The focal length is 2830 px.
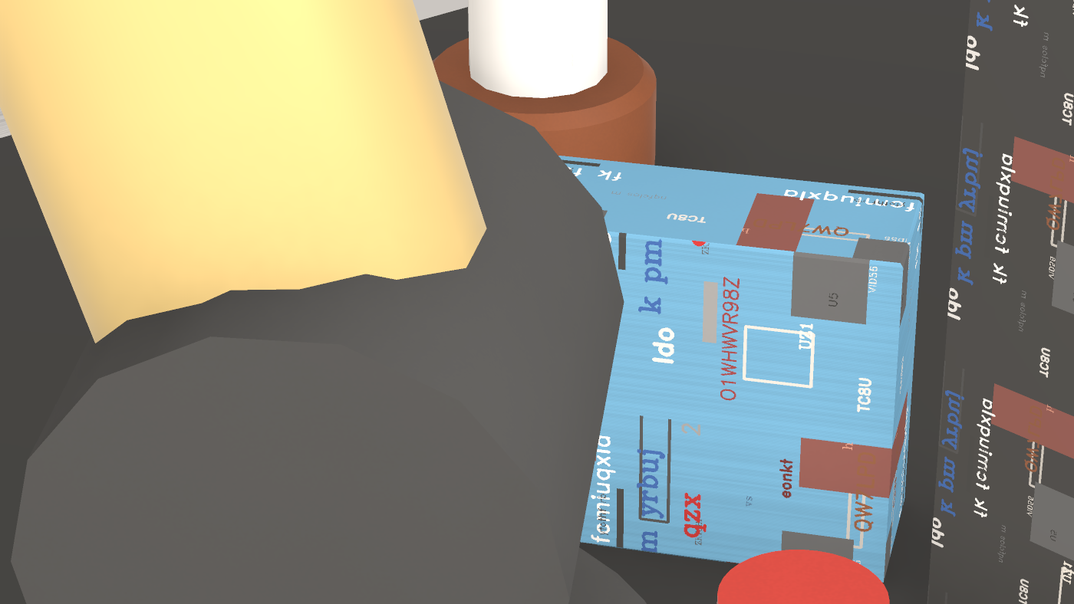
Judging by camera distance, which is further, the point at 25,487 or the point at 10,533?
the point at 10,533

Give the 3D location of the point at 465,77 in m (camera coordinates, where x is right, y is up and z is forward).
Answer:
(-0.023, 0.071, 0.890)

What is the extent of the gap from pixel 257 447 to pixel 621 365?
0.183 m

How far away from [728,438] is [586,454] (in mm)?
132

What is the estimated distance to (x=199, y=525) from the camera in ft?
1.759

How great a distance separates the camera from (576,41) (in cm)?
87.1

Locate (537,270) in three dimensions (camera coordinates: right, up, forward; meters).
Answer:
(0.000, 0.006, 0.577)

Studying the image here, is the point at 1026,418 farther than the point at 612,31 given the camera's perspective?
No

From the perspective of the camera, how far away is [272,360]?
20.34 inches

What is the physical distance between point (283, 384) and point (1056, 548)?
21.9 centimetres

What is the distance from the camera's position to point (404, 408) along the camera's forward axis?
51.8 centimetres

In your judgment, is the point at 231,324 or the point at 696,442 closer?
the point at 231,324

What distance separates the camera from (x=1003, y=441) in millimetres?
654

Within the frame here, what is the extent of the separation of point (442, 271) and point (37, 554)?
0.312 feet

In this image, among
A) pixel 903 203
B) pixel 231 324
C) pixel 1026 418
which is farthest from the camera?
pixel 903 203

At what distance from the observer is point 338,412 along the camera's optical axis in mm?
520

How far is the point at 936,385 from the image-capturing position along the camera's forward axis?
31.11 inches

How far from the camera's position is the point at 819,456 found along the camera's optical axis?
2.271 feet

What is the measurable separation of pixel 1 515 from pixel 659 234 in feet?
0.633

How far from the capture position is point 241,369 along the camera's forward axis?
1.700 feet

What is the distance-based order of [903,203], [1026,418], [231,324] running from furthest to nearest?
[903,203] > [1026,418] > [231,324]

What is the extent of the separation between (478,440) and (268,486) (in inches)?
1.64

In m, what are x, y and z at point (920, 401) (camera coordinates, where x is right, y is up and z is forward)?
(0.106, -0.027, 0.783)
